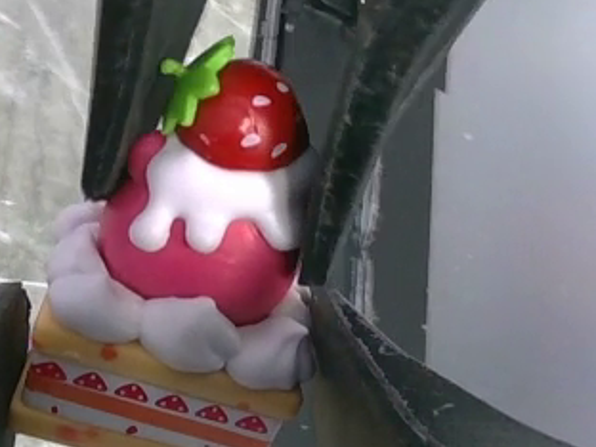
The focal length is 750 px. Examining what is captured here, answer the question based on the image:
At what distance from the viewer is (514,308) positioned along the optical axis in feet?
1.605

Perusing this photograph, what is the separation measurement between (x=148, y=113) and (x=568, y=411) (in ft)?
1.508

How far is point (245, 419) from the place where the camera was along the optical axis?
0.128 meters

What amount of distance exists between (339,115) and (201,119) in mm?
22

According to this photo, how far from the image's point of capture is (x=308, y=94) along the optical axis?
40.9cm

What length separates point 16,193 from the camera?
302 mm

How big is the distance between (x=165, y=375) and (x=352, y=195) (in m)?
0.043

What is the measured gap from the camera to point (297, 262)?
0.127 m

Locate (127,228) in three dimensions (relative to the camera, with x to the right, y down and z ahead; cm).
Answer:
(-2.8, 0.1, 11.9)

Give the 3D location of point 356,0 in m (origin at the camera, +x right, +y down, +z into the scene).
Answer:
(0.032, -0.126, 0.427)

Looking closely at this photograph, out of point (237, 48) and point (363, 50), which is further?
point (237, 48)

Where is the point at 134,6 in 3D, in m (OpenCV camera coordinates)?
(-0.023, -0.030, 0.102)

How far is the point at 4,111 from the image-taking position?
304 mm

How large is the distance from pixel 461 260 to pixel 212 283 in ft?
1.188

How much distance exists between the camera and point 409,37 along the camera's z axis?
98 mm

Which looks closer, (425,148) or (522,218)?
(425,148)

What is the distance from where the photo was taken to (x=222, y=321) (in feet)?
0.400

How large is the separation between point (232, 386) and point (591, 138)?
507 millimetres

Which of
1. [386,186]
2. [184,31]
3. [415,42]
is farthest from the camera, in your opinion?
[386,186]

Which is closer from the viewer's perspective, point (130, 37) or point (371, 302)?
point (130, 37)

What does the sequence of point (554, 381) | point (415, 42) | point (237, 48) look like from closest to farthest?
point (415, 42) → point (237, 48) → point (554, 381)

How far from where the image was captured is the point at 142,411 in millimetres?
125

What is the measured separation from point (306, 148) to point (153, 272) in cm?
3.2
